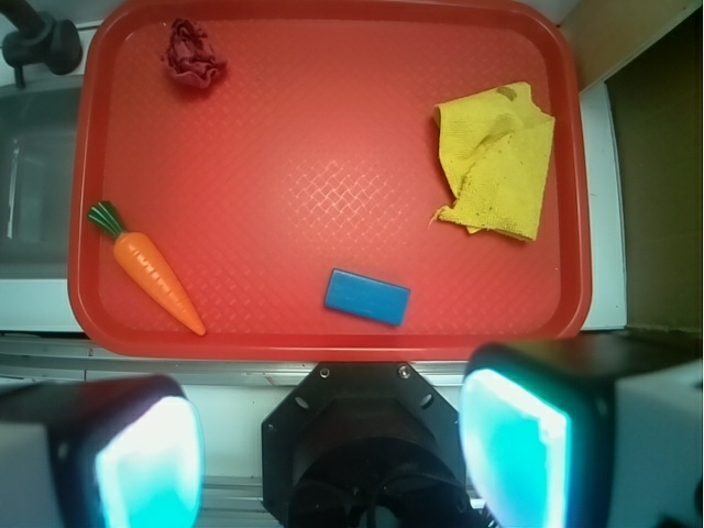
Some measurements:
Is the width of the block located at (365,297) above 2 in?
Nope.
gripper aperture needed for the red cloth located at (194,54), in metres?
Just about 0.043 m.
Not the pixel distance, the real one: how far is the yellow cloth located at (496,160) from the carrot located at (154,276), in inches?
About 10.5 in, straight-line.
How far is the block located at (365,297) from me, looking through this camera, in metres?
It's 0.270 m away.
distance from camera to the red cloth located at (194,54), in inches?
It's roughly 10.2 in from the lens.
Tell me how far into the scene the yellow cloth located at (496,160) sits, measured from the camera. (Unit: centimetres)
About 26.8 cm.
